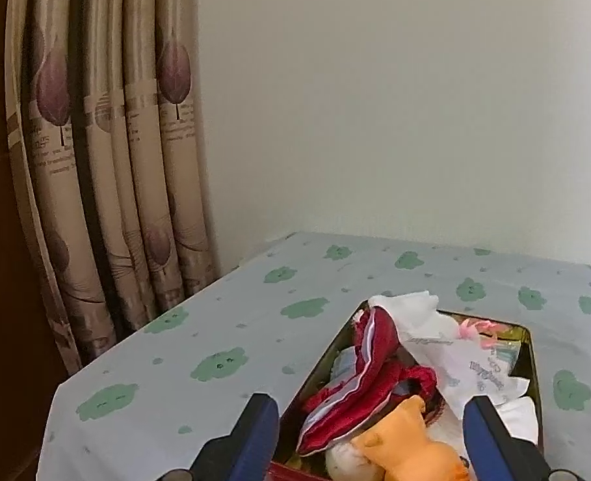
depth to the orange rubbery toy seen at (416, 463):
19.5 cm
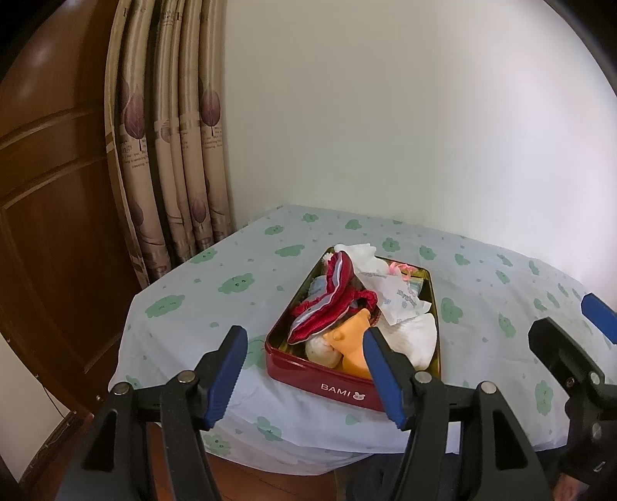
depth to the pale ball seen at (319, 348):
22.7 cm
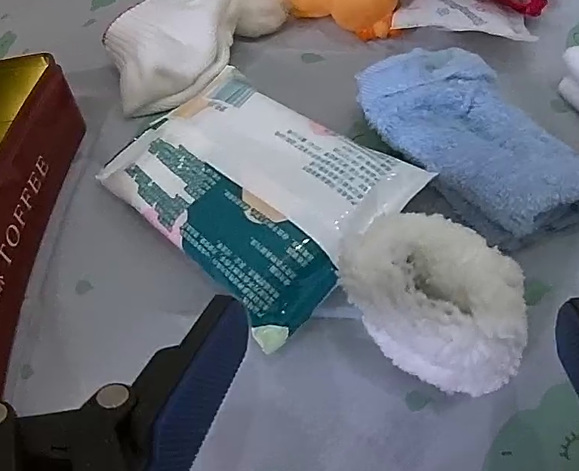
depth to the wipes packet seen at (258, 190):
17.5 cm
